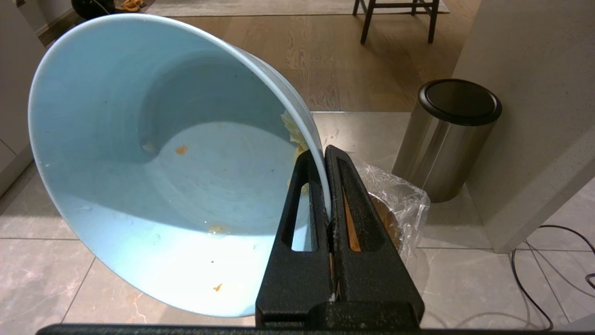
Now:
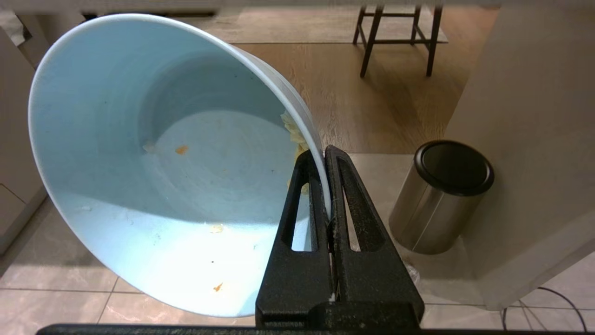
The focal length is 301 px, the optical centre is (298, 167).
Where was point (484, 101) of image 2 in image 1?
[490, 37]
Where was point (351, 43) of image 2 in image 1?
[351, 15]
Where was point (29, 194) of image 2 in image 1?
[19, 147]
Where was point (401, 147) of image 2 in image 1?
[403, 106]
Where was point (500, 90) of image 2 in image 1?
[508, 20]
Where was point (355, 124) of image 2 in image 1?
[355, 86]
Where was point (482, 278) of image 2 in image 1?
[489, 222]
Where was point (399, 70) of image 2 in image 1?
[400, 37]
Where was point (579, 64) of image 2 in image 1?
out of view
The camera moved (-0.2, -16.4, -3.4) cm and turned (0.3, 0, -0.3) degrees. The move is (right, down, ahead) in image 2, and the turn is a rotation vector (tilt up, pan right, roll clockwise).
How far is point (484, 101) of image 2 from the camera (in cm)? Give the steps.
Same point in image 1: (490, 37)
Lens distortion: small
Corrected for the turn = (490, 37) rotated by (-0.3, 0, 0.3) degrees = (490, 40)
Disparity in y = 40 - 101 = -61 px
Pixels from centre = 40 - 167 = -127 px
Depth = (focal length × move down - pixels from centre × move ahead) / disparity = (301 × (-16.4) - (-127) × (-3.4)) / (-61) = (-4936.4 - 431.8) / (-61) = -5368.2 / (-61) = 88.0 cm
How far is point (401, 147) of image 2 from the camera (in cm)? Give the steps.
Same point in image 1: (403, 106)
Lens distortion: small
Corrected for the turn = (403, 106) rotated by (-0.3, 0, 0.3) degrees = (403, 108)
Disparity in y = 108 - 147 = -39 px
Pixels from centre = 108 - 167 = -59 px
Depth = (focal length × move down - pixels from centre × move ahead) / disparity = (301 × (-16.4) - (-59) × (-3.4)) / (-39) = (-4936.4 - 200.6) / (-39) = -5137 / (-39) = 131.7 cm
